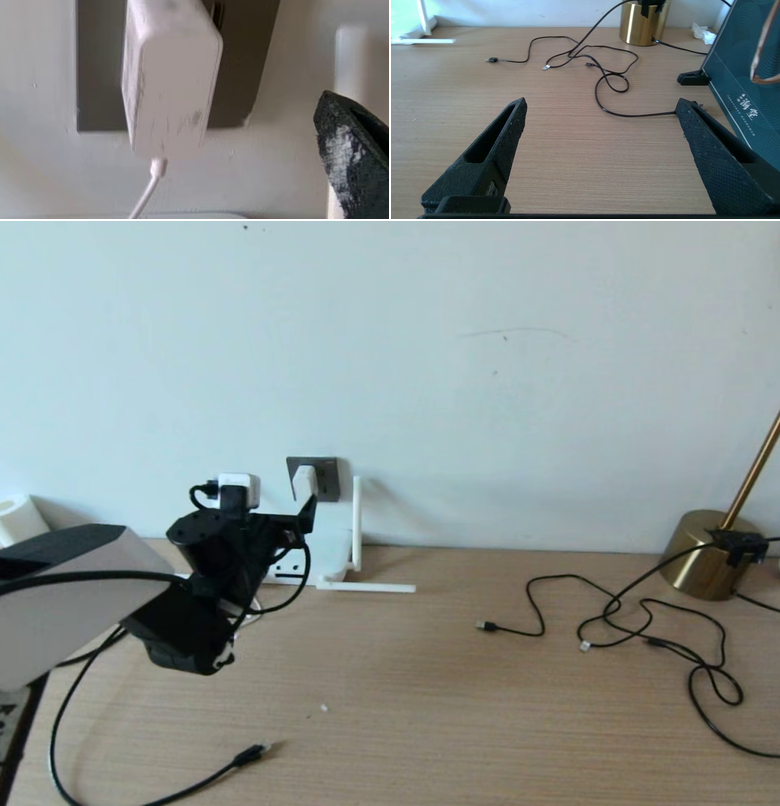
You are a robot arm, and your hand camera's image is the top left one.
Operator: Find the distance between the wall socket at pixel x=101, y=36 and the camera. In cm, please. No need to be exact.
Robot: 21
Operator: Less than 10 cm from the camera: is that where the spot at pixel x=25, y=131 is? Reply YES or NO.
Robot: NO
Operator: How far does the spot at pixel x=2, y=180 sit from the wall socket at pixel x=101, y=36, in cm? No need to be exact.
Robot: 11
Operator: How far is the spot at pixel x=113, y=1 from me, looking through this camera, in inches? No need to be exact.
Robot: 8
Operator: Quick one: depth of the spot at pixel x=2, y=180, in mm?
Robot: 259
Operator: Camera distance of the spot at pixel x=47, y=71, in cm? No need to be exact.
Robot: 23
